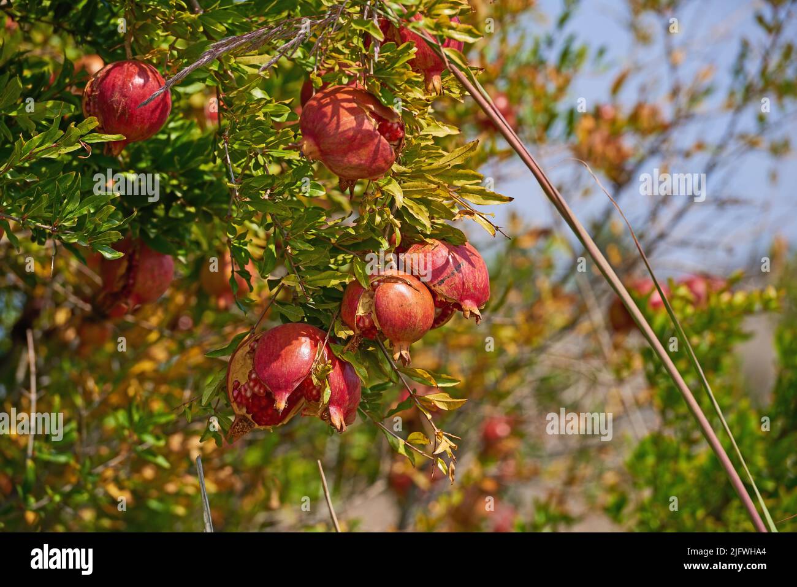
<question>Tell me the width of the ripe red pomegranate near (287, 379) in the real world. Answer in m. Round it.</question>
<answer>That'd be about 0.11 m.</answer>
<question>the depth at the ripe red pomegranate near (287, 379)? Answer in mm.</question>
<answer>Estimated at 940 mm.</answer>
